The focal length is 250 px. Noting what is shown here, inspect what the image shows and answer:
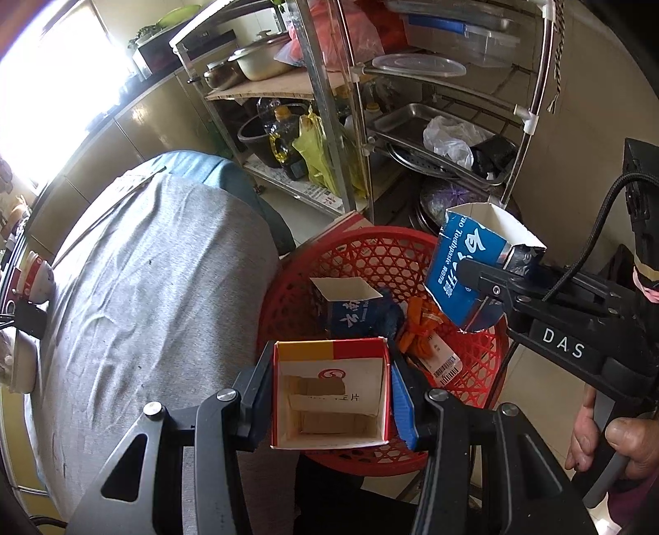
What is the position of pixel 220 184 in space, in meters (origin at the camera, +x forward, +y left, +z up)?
(0.264, 0.128, 0.116)

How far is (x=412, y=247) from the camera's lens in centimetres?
26.1

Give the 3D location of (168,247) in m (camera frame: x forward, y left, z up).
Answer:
(0.250, 0.187, 0.041)

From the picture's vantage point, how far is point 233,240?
22.2 centimetres

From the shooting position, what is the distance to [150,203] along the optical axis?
0.309 meters

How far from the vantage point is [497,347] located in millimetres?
187

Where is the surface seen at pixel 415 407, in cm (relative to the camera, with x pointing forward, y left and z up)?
(7.2, -2.8, -4.1)

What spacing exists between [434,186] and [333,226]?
0.373 metres

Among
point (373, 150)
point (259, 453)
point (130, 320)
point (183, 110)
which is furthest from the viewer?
point (183, 110)

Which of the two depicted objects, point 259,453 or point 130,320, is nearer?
point 259,453

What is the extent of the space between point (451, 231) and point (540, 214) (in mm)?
751

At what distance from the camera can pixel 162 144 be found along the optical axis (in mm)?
1084

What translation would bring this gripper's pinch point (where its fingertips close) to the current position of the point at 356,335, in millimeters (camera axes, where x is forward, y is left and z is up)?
(141, -30, -23)

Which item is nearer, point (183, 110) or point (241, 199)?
point (241, 199)

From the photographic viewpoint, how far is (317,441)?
9.2 centimetres

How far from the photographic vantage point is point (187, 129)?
3.717 ft

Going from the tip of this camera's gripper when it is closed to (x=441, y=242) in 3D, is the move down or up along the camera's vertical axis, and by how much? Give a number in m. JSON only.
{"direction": "up", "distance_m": 0.064}

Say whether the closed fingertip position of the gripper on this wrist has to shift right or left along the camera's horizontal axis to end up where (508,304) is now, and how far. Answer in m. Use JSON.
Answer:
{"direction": "right", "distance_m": 0.089}

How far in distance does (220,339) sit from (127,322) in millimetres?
149

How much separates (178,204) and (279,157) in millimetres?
603

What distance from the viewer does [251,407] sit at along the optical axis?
0.240 feet

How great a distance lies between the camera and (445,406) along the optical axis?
0.227ft

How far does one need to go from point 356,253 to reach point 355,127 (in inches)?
13.36

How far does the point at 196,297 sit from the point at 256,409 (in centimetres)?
16.0

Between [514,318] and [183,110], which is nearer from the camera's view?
[514,318]

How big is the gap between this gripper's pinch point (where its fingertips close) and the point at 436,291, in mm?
110

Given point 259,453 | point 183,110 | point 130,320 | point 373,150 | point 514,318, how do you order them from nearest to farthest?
point 514,318 < point 259,453 < point 130,320 < point 373,150 < point 183,110
